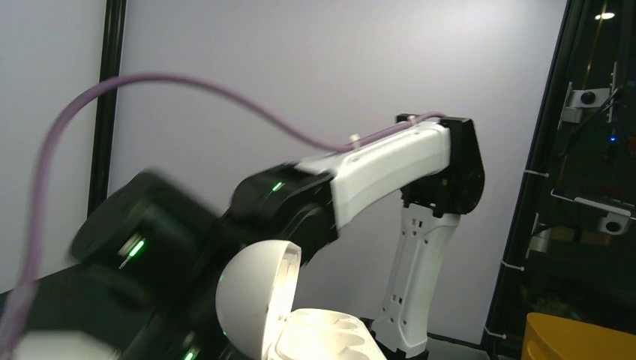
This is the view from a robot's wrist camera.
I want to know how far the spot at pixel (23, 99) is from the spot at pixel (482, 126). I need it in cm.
About 93.3 centimetres
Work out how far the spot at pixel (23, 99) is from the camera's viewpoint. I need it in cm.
About 63.1 centimetres
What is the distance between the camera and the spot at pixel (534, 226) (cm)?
About 69.5 centimetres
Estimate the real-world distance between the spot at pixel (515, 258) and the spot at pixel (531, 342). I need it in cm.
About 16.5 centimetres
